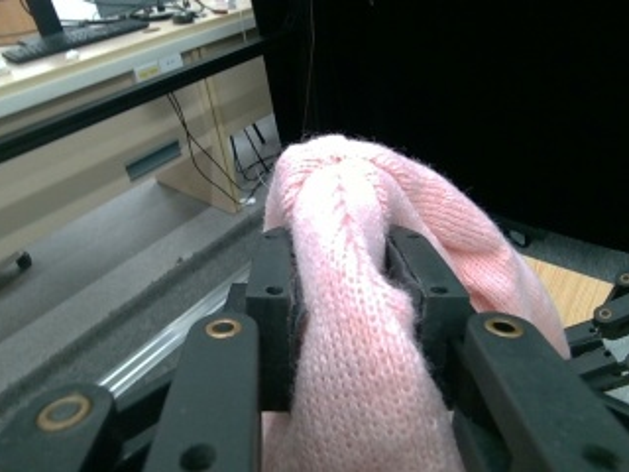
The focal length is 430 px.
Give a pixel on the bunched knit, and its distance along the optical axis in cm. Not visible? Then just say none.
(341,256), 9 cm
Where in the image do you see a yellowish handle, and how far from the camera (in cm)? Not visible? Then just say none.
none
